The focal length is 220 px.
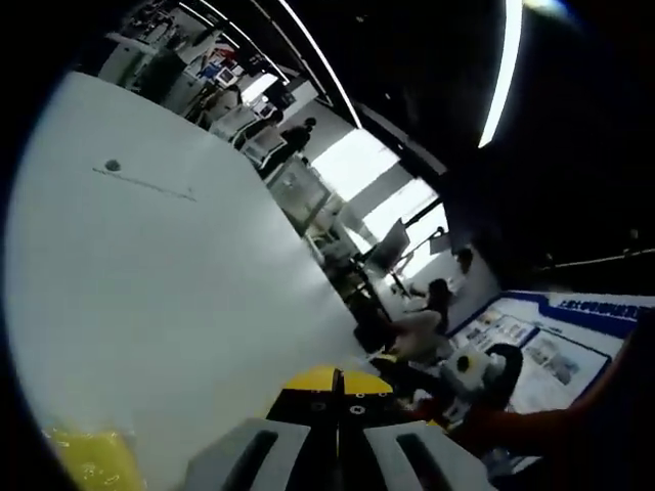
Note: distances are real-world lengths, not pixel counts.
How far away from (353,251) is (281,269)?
162.0 centimetres

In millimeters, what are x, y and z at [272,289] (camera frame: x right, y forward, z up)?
(-139, 441, -50)

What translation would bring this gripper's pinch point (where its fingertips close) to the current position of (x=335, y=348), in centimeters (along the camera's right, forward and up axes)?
(-0.6, 36.2, -14.3)

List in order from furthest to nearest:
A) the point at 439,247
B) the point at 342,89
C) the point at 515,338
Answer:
the point at 342,89, the point at 515,338, the point at 439,247

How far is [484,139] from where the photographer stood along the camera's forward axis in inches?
58.76

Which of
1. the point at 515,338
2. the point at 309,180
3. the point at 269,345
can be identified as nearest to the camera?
the point at 269,345

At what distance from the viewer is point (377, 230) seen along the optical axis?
178.72 inches

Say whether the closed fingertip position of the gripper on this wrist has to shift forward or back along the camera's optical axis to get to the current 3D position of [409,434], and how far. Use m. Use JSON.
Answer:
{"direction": "back", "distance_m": 0.076}

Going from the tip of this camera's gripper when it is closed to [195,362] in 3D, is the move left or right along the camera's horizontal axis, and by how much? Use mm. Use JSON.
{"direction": "left", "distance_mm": 165}

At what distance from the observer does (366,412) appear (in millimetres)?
65

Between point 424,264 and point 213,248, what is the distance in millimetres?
4148

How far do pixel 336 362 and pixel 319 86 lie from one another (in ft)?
20.241

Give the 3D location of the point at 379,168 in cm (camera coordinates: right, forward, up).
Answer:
(93.6, 460.0, 226.9)

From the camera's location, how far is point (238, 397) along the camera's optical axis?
0.211 metres

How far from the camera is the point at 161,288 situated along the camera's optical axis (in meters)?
0.210

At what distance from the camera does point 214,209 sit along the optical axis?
0.432 metres

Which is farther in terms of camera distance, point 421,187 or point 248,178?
point 421,187

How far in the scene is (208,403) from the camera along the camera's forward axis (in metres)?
0.171

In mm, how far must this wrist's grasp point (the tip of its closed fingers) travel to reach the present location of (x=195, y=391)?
182

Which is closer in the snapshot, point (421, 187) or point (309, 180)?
point (309, 180)

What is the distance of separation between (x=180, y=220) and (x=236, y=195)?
0.975 ft

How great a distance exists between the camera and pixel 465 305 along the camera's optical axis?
12.291 ft

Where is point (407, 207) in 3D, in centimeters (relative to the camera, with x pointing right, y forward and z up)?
(149.1, 439.7, 127.5)

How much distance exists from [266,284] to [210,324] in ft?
0.617

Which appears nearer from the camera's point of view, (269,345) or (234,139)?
(269,345)

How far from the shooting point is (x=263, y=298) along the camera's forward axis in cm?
39.7

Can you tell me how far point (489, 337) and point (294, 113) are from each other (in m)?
6.742
